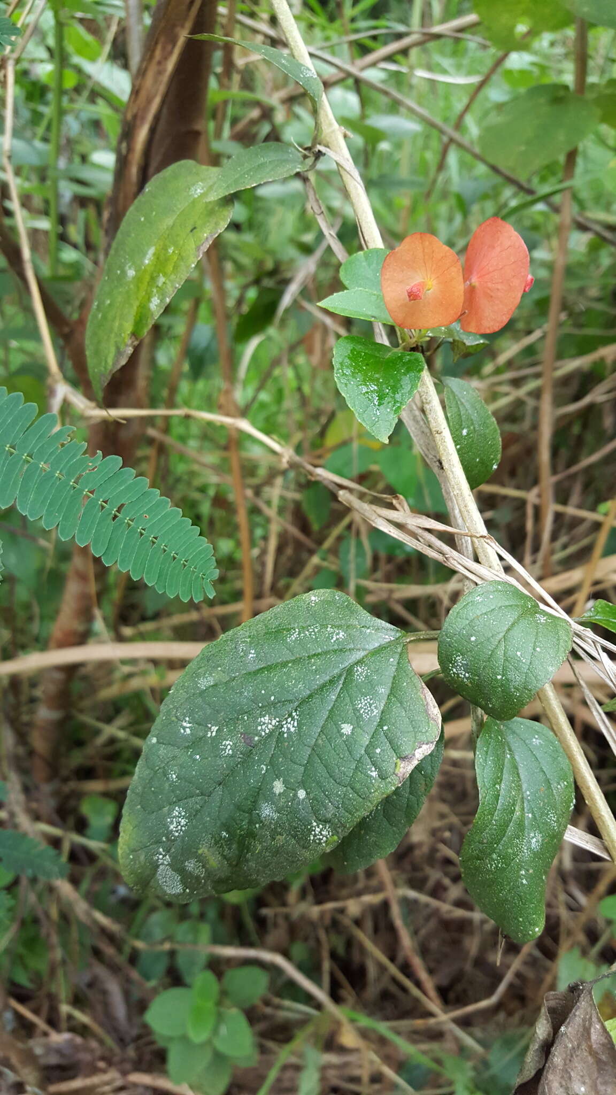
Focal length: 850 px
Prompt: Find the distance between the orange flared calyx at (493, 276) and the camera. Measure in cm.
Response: 16.2

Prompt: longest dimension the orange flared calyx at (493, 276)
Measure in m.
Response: 0.022

